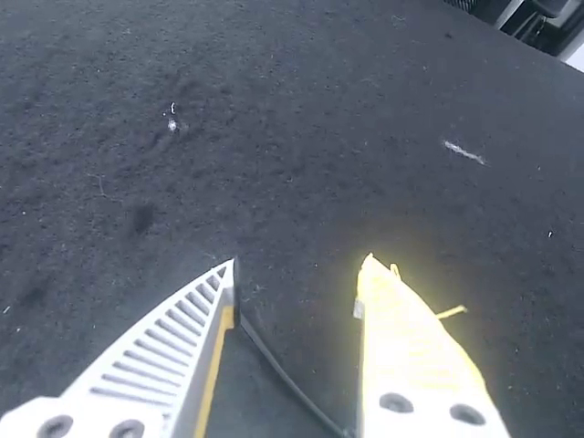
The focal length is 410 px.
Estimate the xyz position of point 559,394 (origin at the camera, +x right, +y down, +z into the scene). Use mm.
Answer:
(141, 92, 209)

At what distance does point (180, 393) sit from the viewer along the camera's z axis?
0.259ft

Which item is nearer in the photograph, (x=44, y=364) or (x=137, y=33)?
(x=44, y=364)

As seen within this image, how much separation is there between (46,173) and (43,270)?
0.054 m

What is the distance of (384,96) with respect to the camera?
0.989 ft

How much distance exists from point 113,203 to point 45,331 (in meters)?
0.067

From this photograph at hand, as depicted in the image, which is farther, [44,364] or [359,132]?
[359,132]

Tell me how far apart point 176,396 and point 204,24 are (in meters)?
0.283

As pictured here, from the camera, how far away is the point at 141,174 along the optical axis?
0.224m

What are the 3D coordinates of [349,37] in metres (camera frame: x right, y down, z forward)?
(0.054, -0.138, 0.330)

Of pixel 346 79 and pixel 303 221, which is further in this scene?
pixel 346 79

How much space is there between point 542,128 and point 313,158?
0.196m

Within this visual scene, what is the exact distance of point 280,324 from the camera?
0.198m

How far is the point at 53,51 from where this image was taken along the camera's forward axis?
0.256 meters

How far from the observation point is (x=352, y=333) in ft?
0.667

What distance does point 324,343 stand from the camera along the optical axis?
19.8 cm

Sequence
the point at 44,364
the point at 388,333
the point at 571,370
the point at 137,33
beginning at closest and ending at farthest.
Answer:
the point at 388,333
the point at 44,364
the point at 571,370
the point at 137,33

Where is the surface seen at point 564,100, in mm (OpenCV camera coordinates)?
(236, -93, 347)

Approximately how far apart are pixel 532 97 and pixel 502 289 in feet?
0.626

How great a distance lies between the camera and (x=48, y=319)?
0.581ft

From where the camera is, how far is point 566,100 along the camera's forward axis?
348 mm

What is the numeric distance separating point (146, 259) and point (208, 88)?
0.125 metres

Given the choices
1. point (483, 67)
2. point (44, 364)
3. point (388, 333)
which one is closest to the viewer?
point (388, 333)
